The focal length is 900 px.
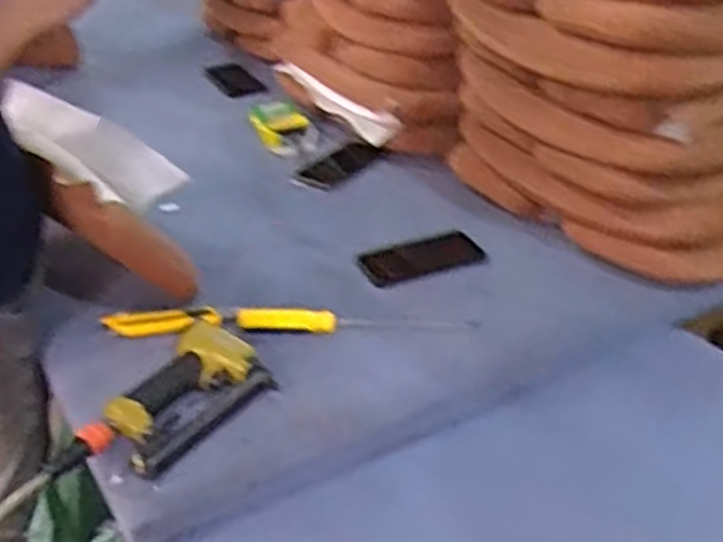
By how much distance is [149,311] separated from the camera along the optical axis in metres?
1.090

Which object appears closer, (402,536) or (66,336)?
(402,536)

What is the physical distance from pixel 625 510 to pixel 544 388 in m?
0.178

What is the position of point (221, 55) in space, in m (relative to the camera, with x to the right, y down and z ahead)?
(-0.292, -0.450, 1.862)

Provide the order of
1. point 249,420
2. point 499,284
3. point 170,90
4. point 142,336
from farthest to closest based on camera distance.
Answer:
point 170,90
point 499,284
point 142,336
point 249,420

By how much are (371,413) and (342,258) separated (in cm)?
29.2

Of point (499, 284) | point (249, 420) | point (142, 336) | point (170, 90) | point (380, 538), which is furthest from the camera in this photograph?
point (170, 90)

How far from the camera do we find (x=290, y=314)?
1084mm

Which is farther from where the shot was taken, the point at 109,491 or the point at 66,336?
the point at 66,336

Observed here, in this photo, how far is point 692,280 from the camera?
1202 millimetres

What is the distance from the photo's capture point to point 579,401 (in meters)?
0.984

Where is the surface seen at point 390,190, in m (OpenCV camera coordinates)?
(0.045, -0.124, 1.399)

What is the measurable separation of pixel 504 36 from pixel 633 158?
0.769 feet

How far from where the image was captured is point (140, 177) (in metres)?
1.105

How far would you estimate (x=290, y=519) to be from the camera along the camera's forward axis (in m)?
0.869

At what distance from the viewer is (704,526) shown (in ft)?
2.791

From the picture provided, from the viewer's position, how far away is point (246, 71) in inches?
70.92

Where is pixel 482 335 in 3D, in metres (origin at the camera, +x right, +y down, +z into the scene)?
(0.146, 0.078, 1.102)

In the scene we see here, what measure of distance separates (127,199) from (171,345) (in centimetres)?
18.5

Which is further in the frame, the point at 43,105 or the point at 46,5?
the point at 43,105

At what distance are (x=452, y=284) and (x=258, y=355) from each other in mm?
306

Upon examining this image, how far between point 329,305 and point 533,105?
0.387 meters

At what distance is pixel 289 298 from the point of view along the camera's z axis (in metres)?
1.131
